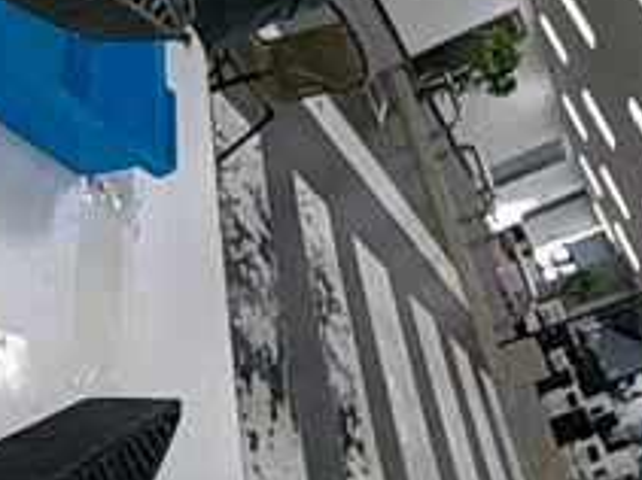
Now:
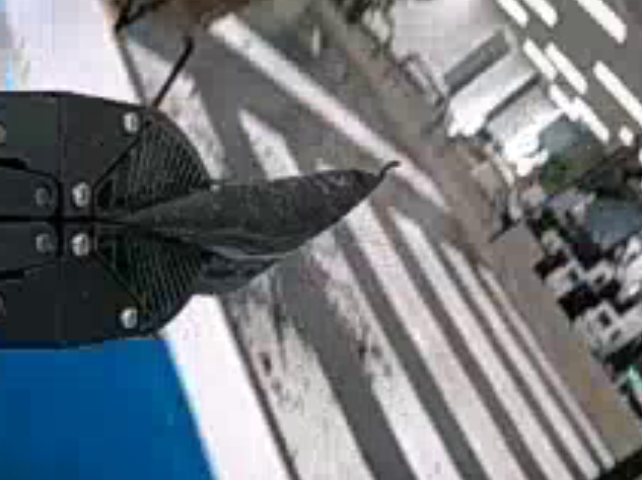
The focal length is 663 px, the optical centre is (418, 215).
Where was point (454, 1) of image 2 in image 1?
[523, 99]
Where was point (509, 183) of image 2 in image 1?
[531, 288]
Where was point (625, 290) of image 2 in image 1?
[620, 427]
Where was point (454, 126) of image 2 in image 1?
[491, 217]
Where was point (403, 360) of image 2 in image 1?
[384, 460]
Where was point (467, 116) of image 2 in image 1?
[506, 212]
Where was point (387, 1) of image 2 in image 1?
[460, 87]
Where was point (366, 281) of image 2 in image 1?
[370, 369]
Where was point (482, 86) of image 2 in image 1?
[528, 185]
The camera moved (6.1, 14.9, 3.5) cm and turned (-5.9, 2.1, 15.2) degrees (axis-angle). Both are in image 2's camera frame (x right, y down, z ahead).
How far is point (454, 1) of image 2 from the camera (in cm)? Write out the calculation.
Same point in image 1: (523, 99)
Lens distortion: small
Corrected for the turn = (523, 99) rotated by (5.9, -2.1, -15.2) degrees = (457, 8)
Parallax in y = 8 - 1 = 7 px, too small to triangulate
Estimated depth: about 753.5 cm
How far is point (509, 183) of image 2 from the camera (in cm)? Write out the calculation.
Same point in image 1: (531, 288)
Lens distortion: small
Corrected for the turn = (531, 288) rotated by (5.9, -2.1, -15.2) degrees = (512, 191)
Parallax in y = 191 - 183 = 8 px, too small to triangulate
Estimated depth: about 796.1 cm
